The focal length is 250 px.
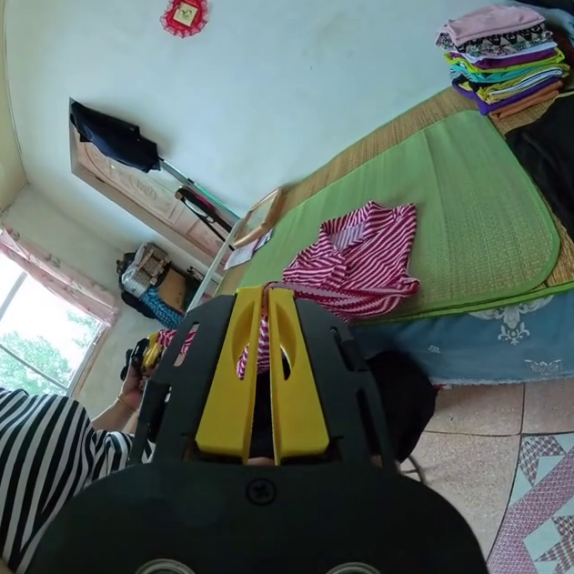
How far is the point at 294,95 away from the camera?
3.723 ft

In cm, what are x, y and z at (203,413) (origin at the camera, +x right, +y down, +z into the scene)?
(-2.3, 3.5, 6.2)

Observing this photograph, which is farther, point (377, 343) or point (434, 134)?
point (434, 134)

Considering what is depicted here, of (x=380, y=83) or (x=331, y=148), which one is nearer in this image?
(x=380, y=83)

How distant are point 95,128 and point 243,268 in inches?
65.01

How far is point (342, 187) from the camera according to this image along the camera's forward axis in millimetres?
1124

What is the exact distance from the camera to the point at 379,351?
0.637 metres

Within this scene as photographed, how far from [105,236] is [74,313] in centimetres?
127.1

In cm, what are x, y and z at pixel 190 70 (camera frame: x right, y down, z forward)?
(-51.9, -125.7, 108.3)

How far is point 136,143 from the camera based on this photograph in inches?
60.93

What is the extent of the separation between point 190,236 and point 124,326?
5.879 ft

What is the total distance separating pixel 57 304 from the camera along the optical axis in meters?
2.760

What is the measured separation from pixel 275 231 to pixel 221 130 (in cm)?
76.5

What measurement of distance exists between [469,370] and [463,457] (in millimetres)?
441

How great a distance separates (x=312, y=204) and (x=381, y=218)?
590 mm

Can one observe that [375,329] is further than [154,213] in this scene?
No

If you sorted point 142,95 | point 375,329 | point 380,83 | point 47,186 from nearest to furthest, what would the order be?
1. point 375,329
2. point 380,83
3. point 142,95
4. point 47,186

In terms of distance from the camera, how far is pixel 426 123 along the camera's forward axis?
2.810 feet

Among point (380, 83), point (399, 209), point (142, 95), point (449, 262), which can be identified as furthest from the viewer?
point (142, 95)

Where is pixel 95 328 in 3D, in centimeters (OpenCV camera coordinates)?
(-283.7, 61.7, 307.9)

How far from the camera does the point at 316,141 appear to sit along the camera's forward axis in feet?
4.433

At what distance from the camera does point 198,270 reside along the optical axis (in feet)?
10.478

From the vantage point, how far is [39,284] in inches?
100.56
